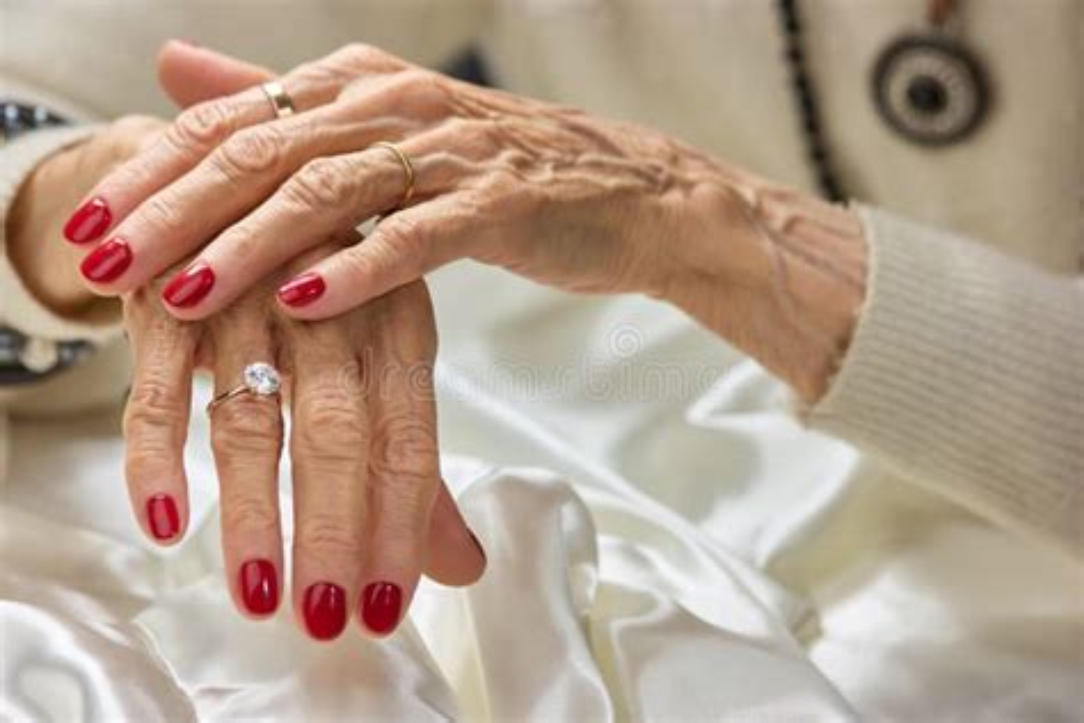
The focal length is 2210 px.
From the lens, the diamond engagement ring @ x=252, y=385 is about 574 mm away.
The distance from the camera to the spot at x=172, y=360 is 579 mm.
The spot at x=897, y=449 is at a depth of 688 mm.
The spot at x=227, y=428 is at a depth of 568 mm.
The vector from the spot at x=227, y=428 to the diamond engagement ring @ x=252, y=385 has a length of 14 mm.
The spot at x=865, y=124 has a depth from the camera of 819 mm.
